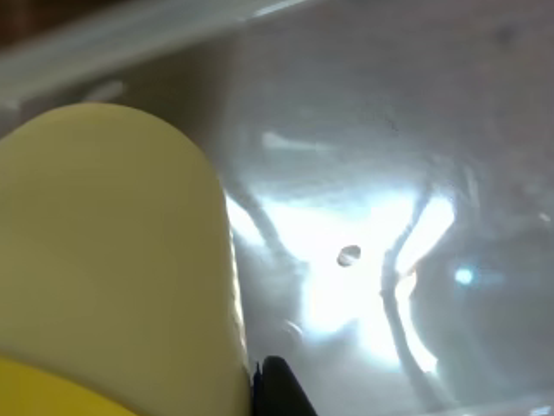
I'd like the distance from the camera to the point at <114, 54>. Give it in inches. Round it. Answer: 6
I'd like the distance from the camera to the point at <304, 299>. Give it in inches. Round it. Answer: 7
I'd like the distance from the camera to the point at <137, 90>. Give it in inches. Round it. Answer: 6
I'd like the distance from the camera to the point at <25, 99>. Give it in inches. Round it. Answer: 6
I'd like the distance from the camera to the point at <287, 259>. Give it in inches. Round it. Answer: 7
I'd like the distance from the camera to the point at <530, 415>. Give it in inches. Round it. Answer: 8
